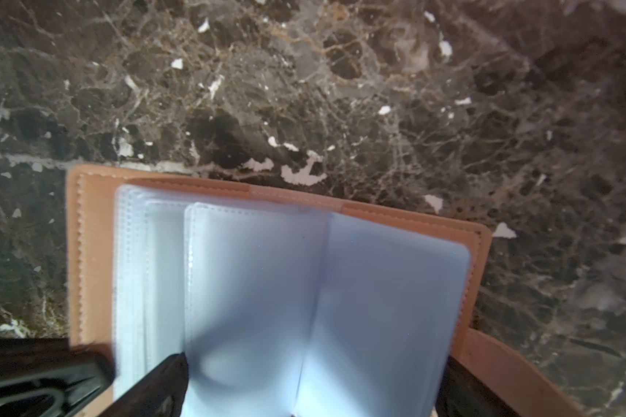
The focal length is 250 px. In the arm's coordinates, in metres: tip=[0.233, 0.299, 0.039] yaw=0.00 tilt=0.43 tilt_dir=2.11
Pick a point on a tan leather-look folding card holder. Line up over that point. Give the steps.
Tan leather-look folding card holder: at (87, 300)
Where the gripper would land: (315, 344)
Offset right in the image ≈ -0.072 m
Offset up in the image ≈ 0.028 m
Image right, in the arm's axes = (cos(yaw), sin(yaw)) = (cos(0.00), sin(0.00)) = (1.000, 0.000)
Image up, in the arm's axes = (-sin(yaw), cos(yaw)) = (0.000, 1.000)
Move = offset right · image right + offset up · image up = -0.072 · (1.000, 0.000) + 0.028 · (0.000, 1.000) = (-0.072, 0.028) m
Target = tip + move = (0.233, 0.299) + (-0.072, 0.028) = (0.161, 0.327) m
Length of the move = √((-0.072)² + 0.028²) = 0.077 m
Lined up already (within 0.02 m)? 0.077 ≥ 0.02, so no
